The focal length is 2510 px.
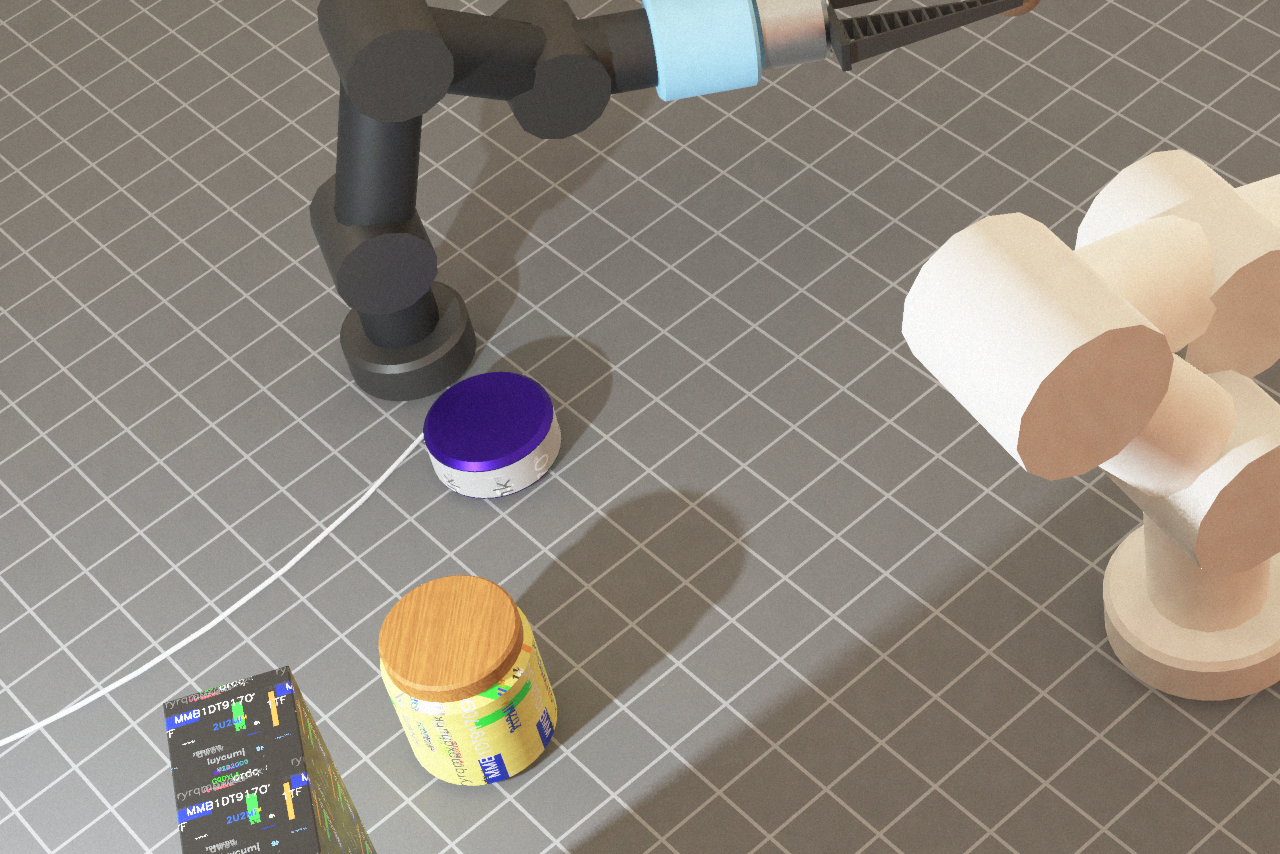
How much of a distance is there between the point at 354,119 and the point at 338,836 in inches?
21.00

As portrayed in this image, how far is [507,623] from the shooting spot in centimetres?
140.3

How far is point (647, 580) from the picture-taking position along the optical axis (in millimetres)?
1531

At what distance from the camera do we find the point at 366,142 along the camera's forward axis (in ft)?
5.035

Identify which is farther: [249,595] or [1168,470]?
[249,595]

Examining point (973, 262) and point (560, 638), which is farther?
point (560, 638)

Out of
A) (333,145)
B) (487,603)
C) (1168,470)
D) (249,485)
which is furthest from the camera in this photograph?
(333,145)

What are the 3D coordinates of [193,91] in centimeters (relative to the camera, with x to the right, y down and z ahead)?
(-34.4, -25.9, 193.4)

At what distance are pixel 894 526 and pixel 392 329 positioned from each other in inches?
14.15

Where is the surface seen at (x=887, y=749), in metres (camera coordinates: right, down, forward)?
(0.140, 0.182, 1.418)

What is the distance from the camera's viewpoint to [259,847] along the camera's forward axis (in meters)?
1.088

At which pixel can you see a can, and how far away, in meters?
(492, 435), 1.587 meters

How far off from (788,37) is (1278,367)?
37.4 cm

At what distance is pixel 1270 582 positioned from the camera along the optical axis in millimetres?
1405

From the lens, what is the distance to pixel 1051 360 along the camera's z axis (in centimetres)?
113.9

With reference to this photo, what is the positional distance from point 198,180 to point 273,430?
10.89 inches

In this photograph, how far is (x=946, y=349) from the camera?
1.188 meters

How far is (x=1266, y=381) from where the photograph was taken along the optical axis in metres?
1.549
